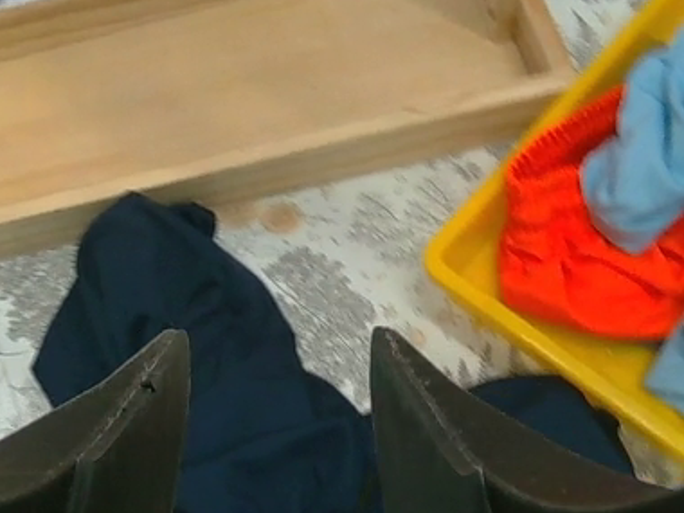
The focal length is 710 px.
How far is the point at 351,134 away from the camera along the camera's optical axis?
51.6cm

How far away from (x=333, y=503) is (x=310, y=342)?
12.2cm

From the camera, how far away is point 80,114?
2.031 feet

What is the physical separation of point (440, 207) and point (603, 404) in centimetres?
18.8

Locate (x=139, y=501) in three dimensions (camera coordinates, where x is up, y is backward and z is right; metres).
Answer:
(-0.035, -0.098, -0.029)

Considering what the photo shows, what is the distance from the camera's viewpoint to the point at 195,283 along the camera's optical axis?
0.489 meters

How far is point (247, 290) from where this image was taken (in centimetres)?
50.2

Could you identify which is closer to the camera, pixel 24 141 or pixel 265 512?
pixel 265 512

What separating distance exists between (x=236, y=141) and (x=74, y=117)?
159 mm

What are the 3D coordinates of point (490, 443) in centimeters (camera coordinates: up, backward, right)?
(-2.3, -8.8, 1.8)

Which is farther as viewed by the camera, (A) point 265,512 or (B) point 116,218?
(B) point 116,218

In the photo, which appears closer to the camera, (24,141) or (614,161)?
(614,161)

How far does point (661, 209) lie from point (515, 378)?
0.444 feet

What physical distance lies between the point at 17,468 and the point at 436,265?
0.390 m

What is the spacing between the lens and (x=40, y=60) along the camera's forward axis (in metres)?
0.654

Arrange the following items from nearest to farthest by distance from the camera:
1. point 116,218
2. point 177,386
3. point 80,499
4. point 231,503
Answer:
1. point 80,499
2. point 177,386
3. point 231,503
4. point 116,218

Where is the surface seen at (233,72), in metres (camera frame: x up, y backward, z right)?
(0.162, -0.618, -0.097)

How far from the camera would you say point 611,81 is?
1.693 feet

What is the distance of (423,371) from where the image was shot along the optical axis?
0.118m

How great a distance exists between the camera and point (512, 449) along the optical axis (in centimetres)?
8.7

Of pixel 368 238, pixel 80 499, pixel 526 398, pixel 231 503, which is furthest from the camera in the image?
pixel 368 238

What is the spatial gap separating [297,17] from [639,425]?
17.29 inches

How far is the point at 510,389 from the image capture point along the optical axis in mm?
441
